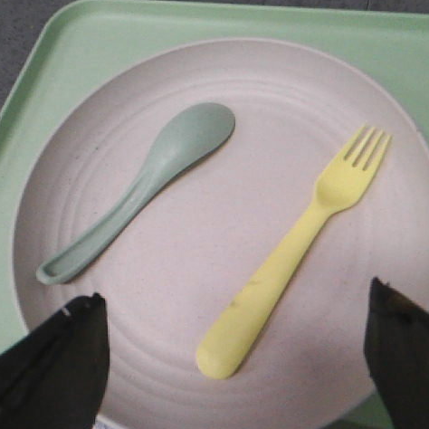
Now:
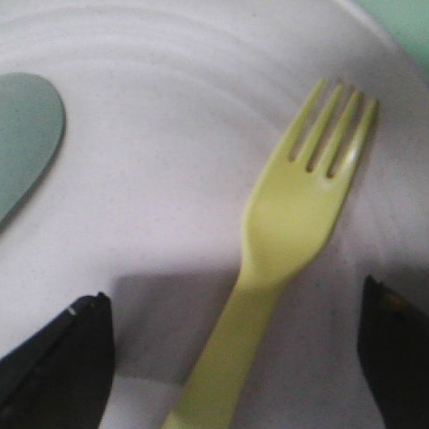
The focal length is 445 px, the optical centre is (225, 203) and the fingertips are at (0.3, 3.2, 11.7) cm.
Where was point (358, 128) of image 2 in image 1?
[381, 148]
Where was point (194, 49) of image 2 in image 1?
[305, 105]
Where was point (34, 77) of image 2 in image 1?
[223, 106]
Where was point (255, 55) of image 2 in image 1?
[335, 111]
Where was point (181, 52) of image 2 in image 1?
[298, 105]
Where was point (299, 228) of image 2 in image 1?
[344, 189]
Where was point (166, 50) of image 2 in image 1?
[291, 104]
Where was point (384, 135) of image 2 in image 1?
[393, 153]
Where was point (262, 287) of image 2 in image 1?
[321, 213]
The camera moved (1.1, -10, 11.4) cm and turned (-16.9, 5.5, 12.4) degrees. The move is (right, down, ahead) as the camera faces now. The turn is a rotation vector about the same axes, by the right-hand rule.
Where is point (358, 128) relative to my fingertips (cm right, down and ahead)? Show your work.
Same point in image 1: (381, 148)
Lens distortion: small
Without the rotation = (381, 148) rotated by (16.9, -5.5, -12.4) degrees = (316, -21)
Disparity in y = -21 - 128 = -149 px
Pixels from centre = -21 - 203 = -224 px
Depth = (focal length * move down - pixels from centre * move ahead) / disparity = (445 * (-10) - (-224) * 11.4) / (-149) = (-4450 - (-2553.6)) / (-149) = -1896.4 / (-149) = 12.7 cm
Right of the camera = (x - centre x) * depth / focal length = (358 - 225) * 12.7 / 445 = 3.8 cm
Down from the camera = (y - centre y) * depth / focal length = (128 - 203) * 12.7 / 445 = -2.1 cm
Offset = (right, down, depth) - fingertips = (3.8, -2.1, 12.7) - (0.3, 3.2, 11.7) = (3.5, -5.3, 1.0) cm
Between the fingers? no
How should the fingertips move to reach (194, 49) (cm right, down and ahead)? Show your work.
Same point in image 1: (305, 105)
Lens distortion: small
Without the rotation = (305, 105) rotated by (16.9, -5.5, -12.4) degrees = (228, -57)
Disparity in y = -57 - 49 = -106 px
Pixels from centre = -57 - 203 = -260 px
Depth = (focal length * move down - pixels from centre * move ahead) / disparity = (445 * (-10) - (-260) * 11.4) / (-106) = (-4450 - (-2964)) / (-106) = -1486 / (-106) = 14.0 cm
Right of the camera = (x - centre x) * depth / focal length = (194 - 225) * 14.0 / 445 = -1.0 cm
Down from the camera = (y - centre y) * depth / focal length = (49 - 203) * 14.0 / 445 = -4.8 cm
Offset = (right, down, depth) - fingertips = (-1.0, -4.8, 14.0) - (0.3, 3.2, 11.7) = (-1.3, -8.0, 2.3) cm
Between the fingers? no
